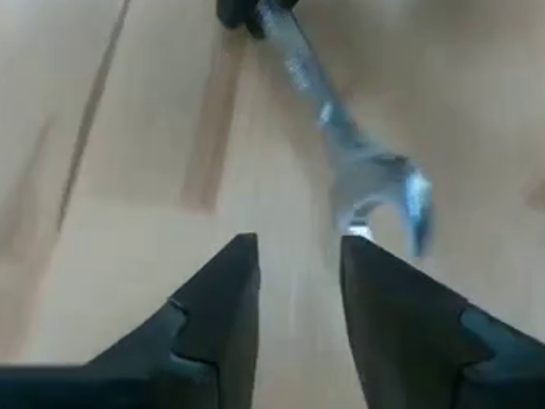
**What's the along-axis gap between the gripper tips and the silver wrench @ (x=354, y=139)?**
5 cm

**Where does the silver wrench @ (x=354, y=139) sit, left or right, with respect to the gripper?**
Right

